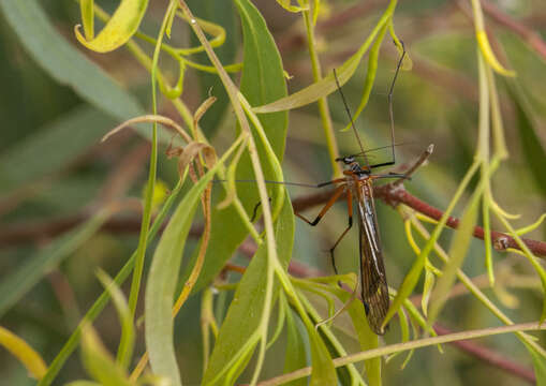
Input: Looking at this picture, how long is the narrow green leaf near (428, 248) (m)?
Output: Approximately 0.024 m.
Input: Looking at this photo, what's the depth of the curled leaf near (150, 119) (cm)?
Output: 13.2 cm from the camera.
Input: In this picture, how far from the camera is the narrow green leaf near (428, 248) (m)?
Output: 0.123 m or so.
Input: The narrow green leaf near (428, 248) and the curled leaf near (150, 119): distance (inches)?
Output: That's roughly 1.7 in.
